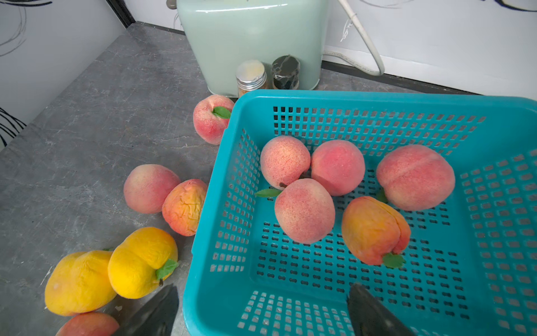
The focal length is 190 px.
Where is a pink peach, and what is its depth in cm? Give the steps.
Pixel: (209, 125)
Edge pixels: (203, 139), (218, 95)
Apparent span = sqrt((218 - 203)**2 + (139 - 95)**2) = 46 px
Real span ~ 7.3 cm
Depth = focal length * real span / apparent span = 190 * 7.3 / 46 = 30.2 cm
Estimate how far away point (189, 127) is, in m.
0.384
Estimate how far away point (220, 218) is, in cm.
20.5
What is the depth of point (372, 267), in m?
0.248
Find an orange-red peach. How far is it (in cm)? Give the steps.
Pixel: (338, 166)
Edge pixels: (318, 147), (358, 184)
Apparent span = sqrt((358 - 318)**2 + (184 - 147)**2) = 54 px
Real span ~ 6.9 cm
Depth = focal length * real span / apparent span = 190 * 6.9 / 54 = 24.3 cm
